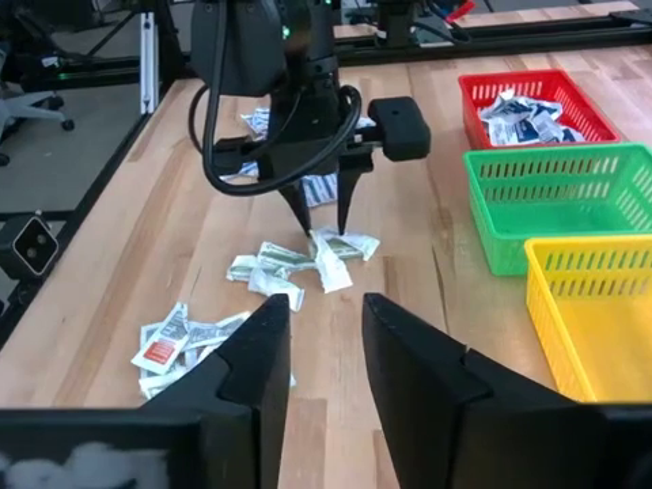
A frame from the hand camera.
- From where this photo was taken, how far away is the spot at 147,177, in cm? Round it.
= 52
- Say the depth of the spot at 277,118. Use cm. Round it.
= 32
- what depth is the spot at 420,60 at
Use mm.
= 687
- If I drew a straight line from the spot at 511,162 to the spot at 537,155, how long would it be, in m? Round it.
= 0.02
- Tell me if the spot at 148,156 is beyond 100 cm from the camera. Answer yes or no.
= no
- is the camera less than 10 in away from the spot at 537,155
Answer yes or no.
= no
